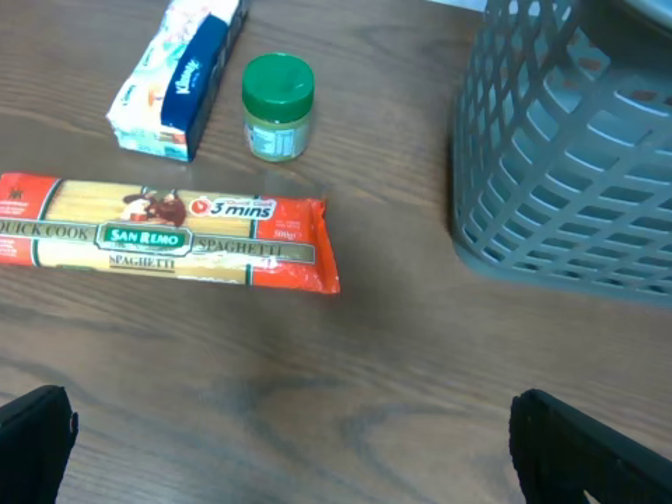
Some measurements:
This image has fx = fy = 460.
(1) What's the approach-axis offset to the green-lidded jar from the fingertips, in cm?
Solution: About 35.9 centimeters
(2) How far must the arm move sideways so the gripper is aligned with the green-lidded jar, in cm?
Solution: Left by 1.1 centimeters
